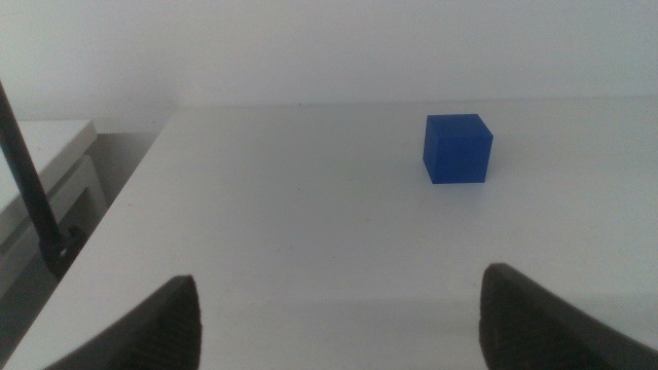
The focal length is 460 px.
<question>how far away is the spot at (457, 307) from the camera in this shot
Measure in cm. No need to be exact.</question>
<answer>~32 centimetres.</answer>
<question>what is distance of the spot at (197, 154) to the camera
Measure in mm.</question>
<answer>~536 millimetres.</answer>
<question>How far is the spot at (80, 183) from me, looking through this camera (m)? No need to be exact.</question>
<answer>~0.59 metres.</answer>
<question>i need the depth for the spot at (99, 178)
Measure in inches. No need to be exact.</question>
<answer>~28 inches.</answer>
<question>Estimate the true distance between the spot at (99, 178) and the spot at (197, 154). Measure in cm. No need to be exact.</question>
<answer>~25 centimetres.</answer>
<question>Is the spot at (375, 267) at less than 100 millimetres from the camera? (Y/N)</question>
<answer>N.</answer>
